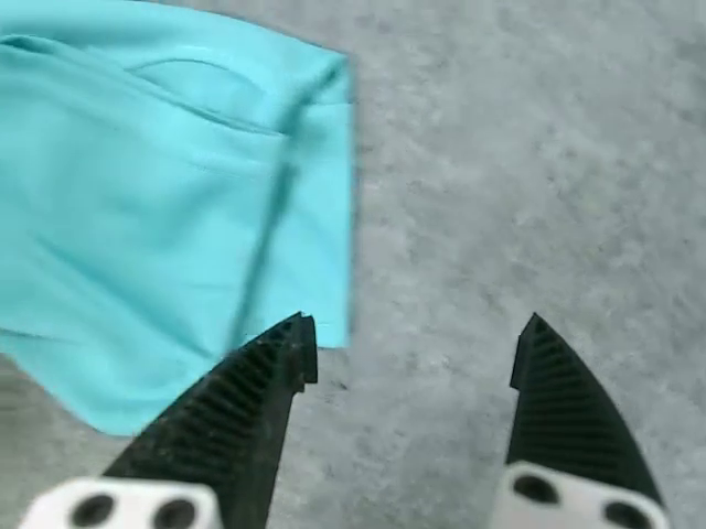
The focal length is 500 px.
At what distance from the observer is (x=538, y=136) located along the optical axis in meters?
0.20

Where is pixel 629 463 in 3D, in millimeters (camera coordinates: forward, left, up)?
(78, -44, -32)

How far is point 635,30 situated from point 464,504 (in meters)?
0.22

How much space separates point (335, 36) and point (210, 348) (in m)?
0.14

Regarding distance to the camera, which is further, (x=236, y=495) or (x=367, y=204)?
(x=367, y=204)

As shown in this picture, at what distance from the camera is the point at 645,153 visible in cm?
20.7

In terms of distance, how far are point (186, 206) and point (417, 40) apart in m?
0.11

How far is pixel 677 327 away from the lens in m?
0.23

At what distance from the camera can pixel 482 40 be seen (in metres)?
0.19

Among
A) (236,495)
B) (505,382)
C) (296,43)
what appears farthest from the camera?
(505,382)

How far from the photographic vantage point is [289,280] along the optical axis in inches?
8.25

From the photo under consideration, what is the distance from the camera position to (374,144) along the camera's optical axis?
0.658 feet

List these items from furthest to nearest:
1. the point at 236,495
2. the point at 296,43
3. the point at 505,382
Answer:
the point at 505,382, the point at 296,43, the point at 236,495

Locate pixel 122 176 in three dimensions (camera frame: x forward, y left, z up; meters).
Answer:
(0.198, 0.088, 0.032)

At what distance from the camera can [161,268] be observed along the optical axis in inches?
8.14

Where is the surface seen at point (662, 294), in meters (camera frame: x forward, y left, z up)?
(0.225, -0.141, -0.017)

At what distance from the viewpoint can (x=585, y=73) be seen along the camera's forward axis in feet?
0.65

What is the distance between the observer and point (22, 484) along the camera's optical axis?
0.23m

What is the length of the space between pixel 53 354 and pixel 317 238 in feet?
0.41

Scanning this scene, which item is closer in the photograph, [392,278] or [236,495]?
[236,495]

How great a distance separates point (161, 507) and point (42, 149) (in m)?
0.17

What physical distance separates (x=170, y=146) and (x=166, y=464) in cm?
14.1
